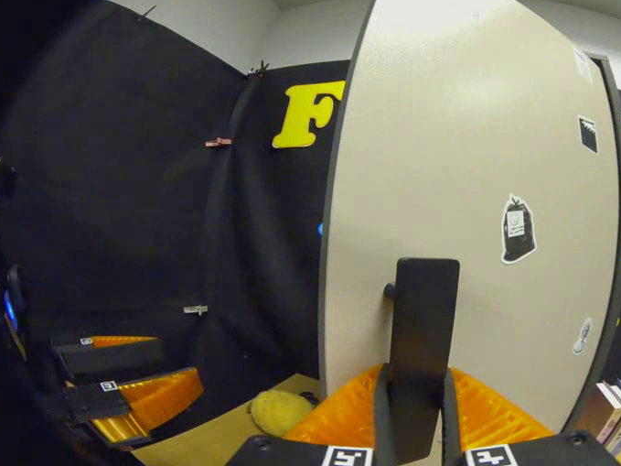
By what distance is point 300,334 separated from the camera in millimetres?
999

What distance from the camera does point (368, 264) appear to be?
14.4 cm

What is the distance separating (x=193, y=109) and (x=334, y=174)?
113.2cm

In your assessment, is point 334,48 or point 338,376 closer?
point 338,376

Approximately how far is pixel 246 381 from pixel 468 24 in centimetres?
136.7

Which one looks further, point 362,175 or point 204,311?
point 204,311

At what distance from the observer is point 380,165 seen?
0.499 feet

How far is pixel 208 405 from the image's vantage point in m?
1.00

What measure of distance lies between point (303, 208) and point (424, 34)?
87.2 cm

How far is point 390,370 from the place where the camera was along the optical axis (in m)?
0.12

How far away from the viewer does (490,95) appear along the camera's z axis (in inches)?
6.12

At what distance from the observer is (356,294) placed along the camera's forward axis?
142 millimetres

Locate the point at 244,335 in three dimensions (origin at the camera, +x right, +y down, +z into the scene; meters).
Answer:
(-0.293, 0.451, 1.112)

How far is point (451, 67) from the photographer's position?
15.7 centimetres

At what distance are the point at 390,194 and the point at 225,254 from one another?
1.10 m

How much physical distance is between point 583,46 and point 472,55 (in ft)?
4.74

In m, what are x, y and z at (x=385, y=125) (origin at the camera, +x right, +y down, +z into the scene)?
(0.039, -0.070, 0.154)

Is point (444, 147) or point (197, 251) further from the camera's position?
point (197, 251)

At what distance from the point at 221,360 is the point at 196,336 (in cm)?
18.7

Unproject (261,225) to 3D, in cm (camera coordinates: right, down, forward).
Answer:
(-18.7, -3.0, 109.2)

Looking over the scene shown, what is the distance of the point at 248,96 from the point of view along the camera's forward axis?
45.70 inches
